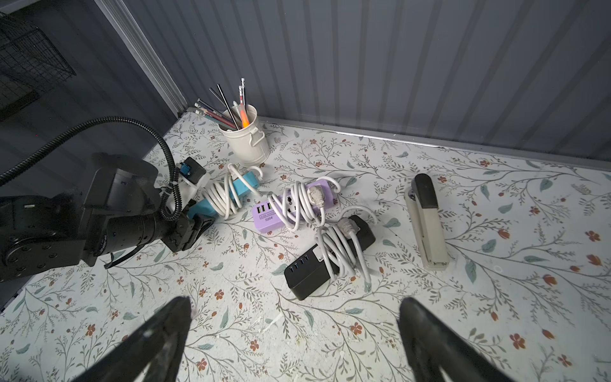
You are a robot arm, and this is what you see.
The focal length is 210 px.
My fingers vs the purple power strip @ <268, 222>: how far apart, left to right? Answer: 2.2 in left to line up with the purple power strip @ <268, 222>.
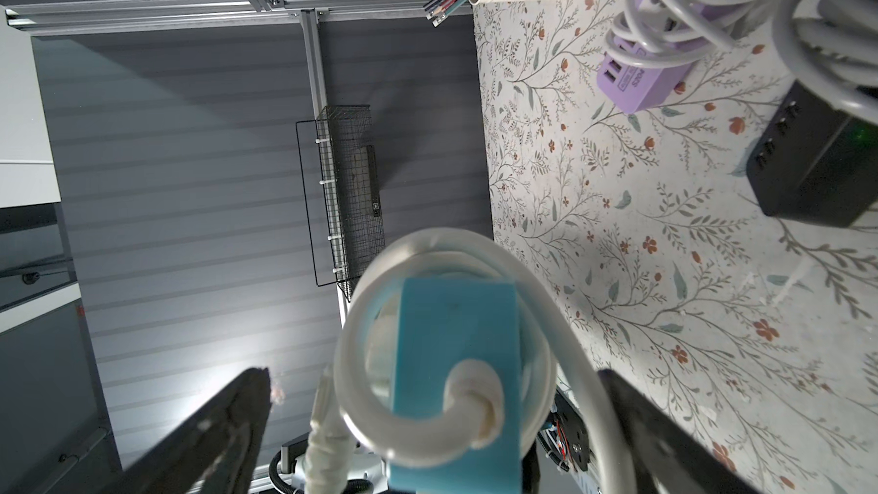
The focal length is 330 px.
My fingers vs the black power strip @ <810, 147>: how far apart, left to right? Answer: 7.1 in right to line up with the black power strip @ <810, 147>.
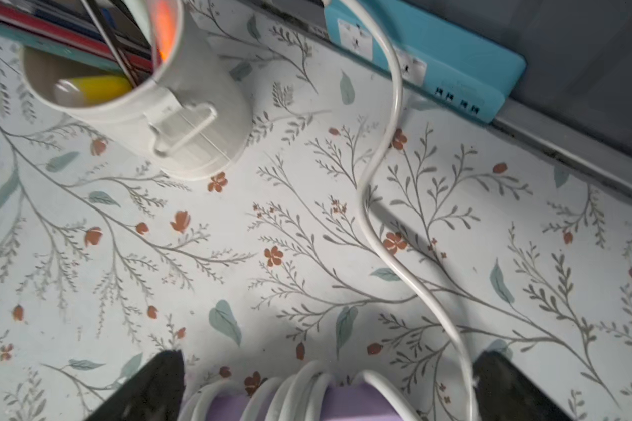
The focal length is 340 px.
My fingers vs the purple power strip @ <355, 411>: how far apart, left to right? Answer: 0.4 in right to line up with the purple power strip @ <355, 411>.
